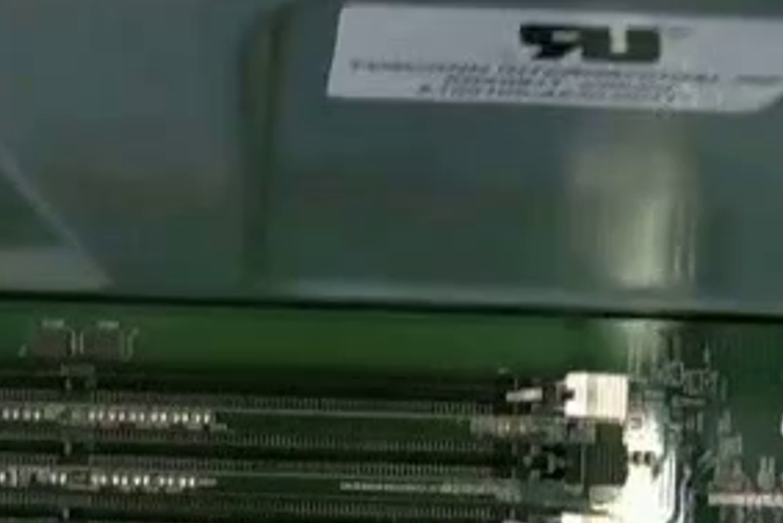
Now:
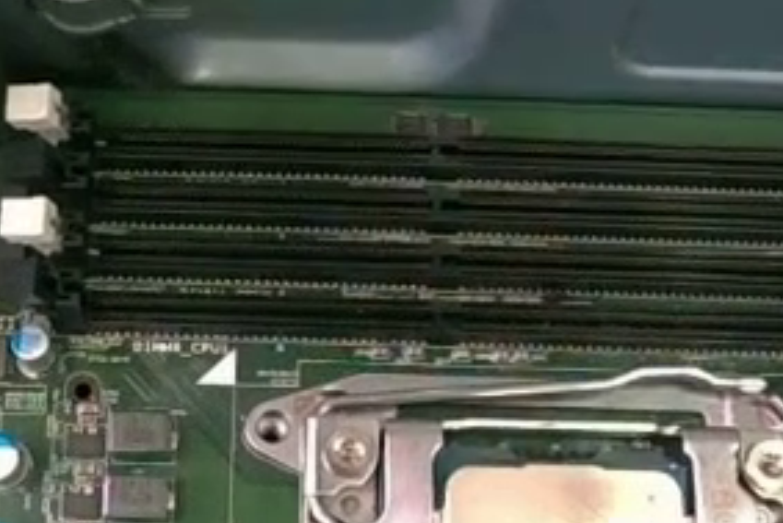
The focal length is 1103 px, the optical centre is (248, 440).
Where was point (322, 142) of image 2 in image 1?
out of view
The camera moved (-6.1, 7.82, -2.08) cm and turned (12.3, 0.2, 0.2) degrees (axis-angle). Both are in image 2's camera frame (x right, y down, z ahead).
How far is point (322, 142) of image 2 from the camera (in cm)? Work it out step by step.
Same point in image 1: out of view, so can't triangulate
Depth by eye ≈ 19.3 cm
